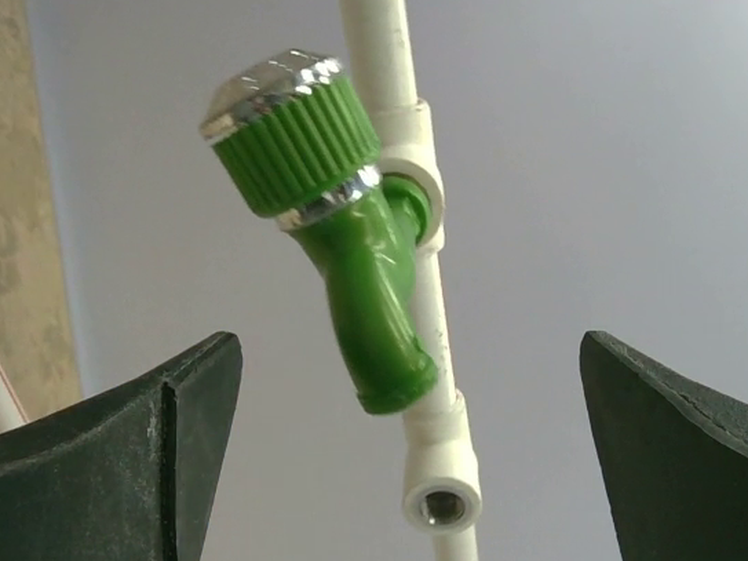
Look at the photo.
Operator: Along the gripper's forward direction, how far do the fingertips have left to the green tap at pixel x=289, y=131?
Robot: 2.3 cm.
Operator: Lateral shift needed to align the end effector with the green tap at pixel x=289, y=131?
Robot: Left 2.6 cm.
